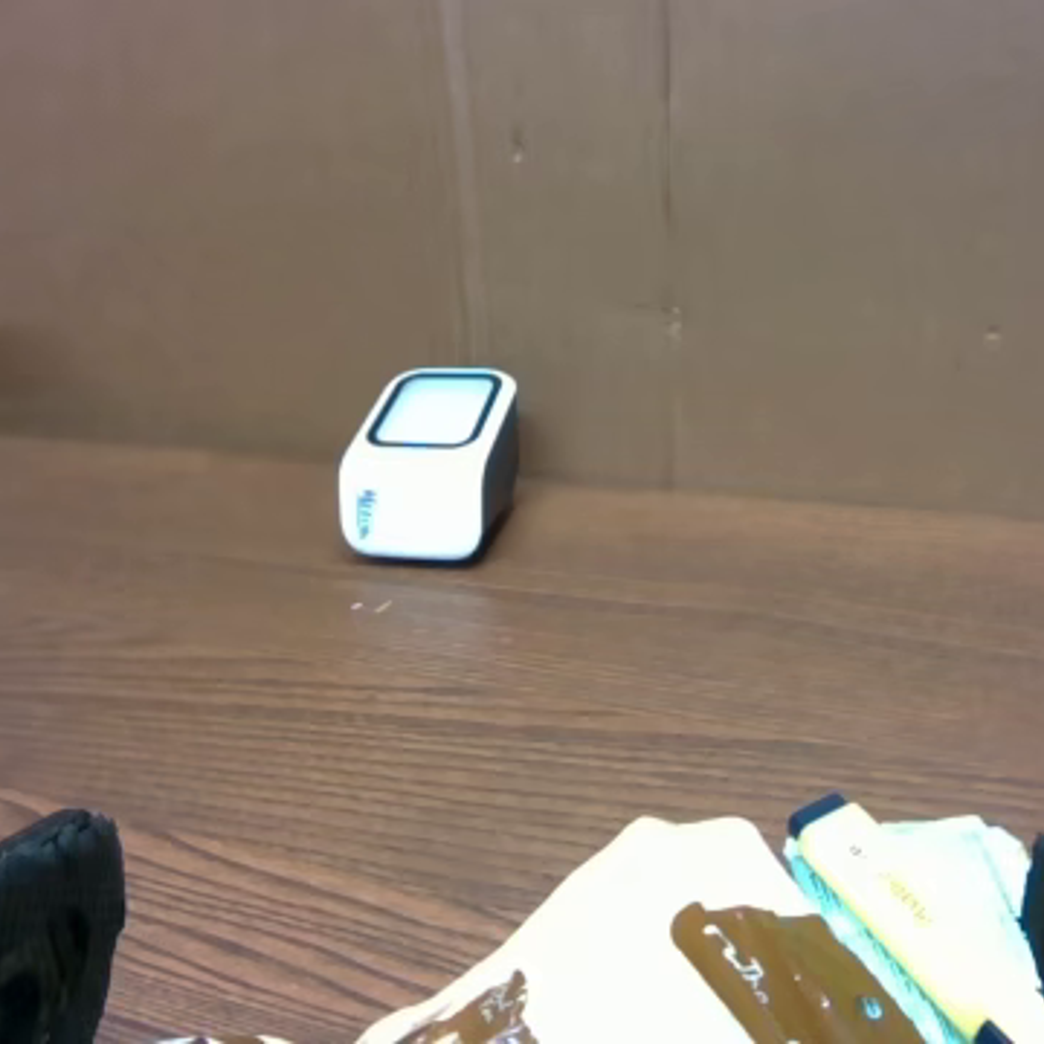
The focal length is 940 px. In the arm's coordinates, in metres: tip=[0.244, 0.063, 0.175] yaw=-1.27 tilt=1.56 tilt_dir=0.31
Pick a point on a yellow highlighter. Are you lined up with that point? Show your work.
Yellow highlighter: at (984, 999)
Where the gripper would land if it went straight down: below the image
Offset right in the image ≈ 0.101 m
Offset up in the image ≈ 0.102 m
Image right, in the arm's axes = (cos(yaw), sin(yaw)) = (cos(-1.27), sin(-1.27)) = (0.296, -0.955)
Image up, in the arm's axes = (-sin(yaw), cos(yaw)) = (0.955, 0.296)
Move = offset right × image right + offset up × image up = 0.101 × (0.296, -0.955) + 0.102 × (0.955, 0.296) = (0.127, -0.066) m
New position = tip + move = (0.244, 0.063) + (0.127, -0.066) = (0.371, -0.003) m
Length of the move = √(0.127² + (-0.066)²) = 0.143 m
Lined up (within 0.02 m)? 0.143 ≥ 0.02, so no
